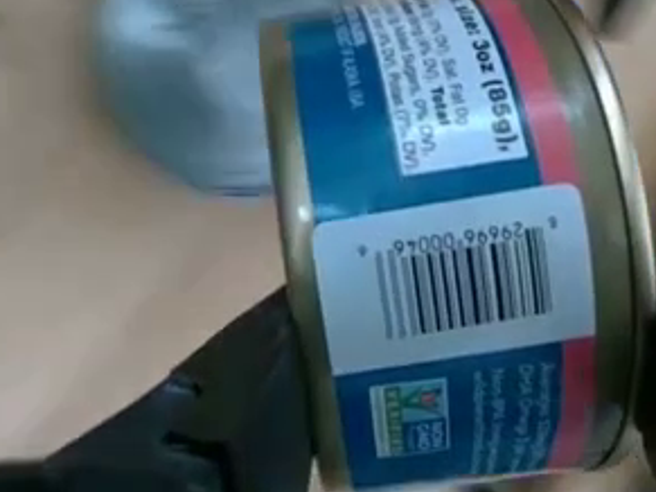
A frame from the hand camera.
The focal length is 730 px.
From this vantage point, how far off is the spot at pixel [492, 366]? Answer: About 9.1 centimetres.
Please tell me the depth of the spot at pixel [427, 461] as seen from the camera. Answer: 9.8 centimetres from the camera.
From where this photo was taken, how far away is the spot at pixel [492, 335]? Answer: Depth: 8.9 centimetres.
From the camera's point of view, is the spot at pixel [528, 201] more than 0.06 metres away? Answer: Yes
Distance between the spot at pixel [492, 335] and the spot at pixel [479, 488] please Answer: It's about 27.2 centimetres.
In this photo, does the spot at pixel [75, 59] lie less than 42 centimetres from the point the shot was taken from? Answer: Yes
